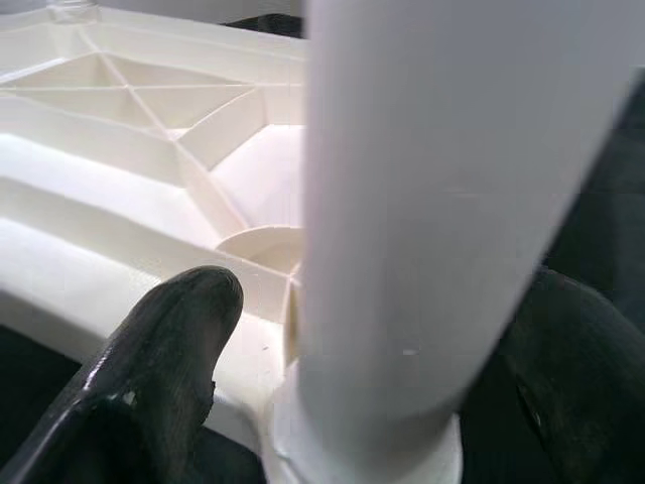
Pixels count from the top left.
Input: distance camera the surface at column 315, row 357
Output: The image puts the surface at column 315, row 357 at a depth of 3 inches.
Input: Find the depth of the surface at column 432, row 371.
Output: The range from the camera to the surface at column 432, row 371 is 3 inches.
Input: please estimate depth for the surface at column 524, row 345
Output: From where the picture was taken, the surface at column 524, row 345 is about 3 inches away.
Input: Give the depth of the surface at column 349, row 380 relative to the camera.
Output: The camera sees the surface at column 349, row 380 at a depth of 3 inches.
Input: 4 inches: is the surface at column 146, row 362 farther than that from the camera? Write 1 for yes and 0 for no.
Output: 0
